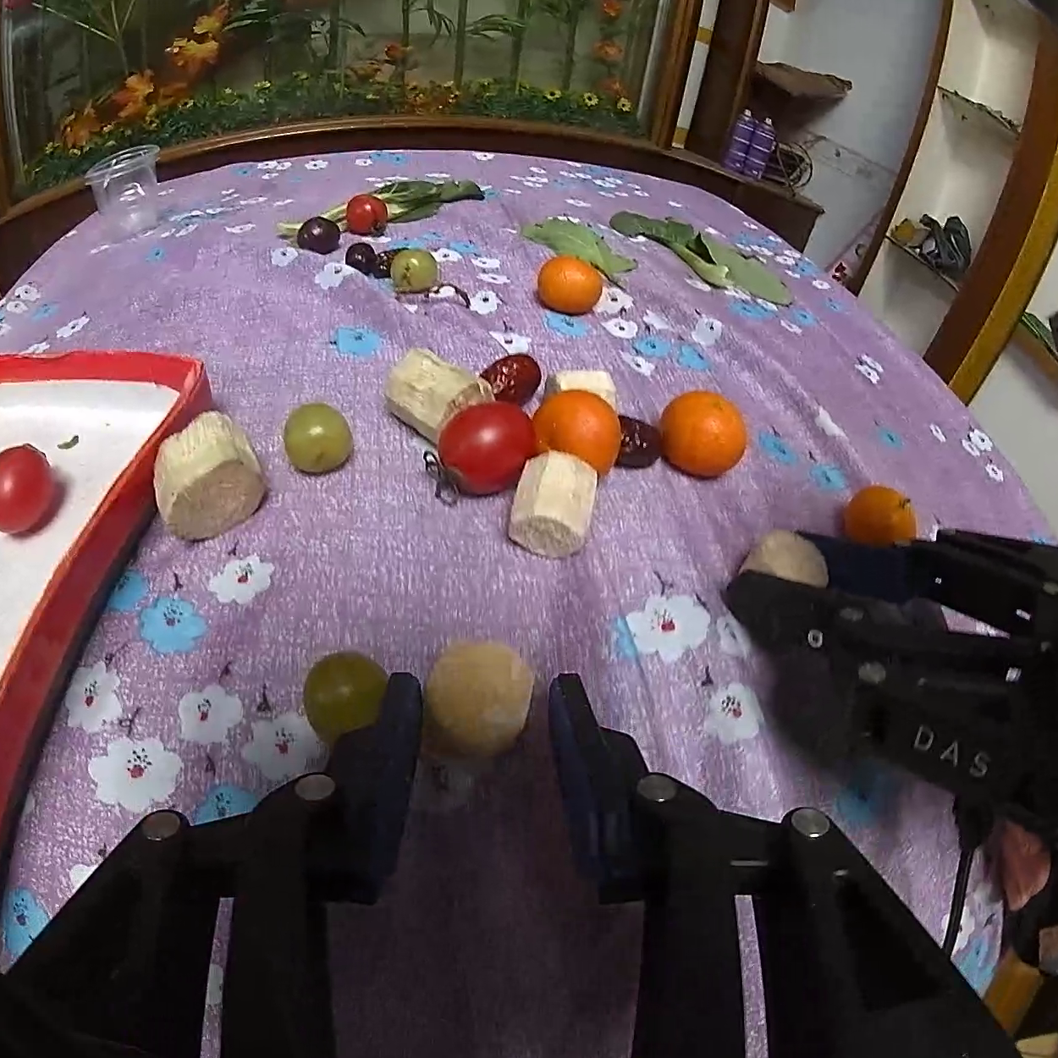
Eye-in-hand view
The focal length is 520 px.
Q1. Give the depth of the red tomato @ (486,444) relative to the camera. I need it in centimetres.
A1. 16.2

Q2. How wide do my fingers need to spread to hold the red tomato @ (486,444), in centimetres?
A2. 3.2

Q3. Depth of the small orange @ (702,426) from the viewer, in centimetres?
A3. 18.1

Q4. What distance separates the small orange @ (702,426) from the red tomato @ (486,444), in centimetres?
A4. 8.6

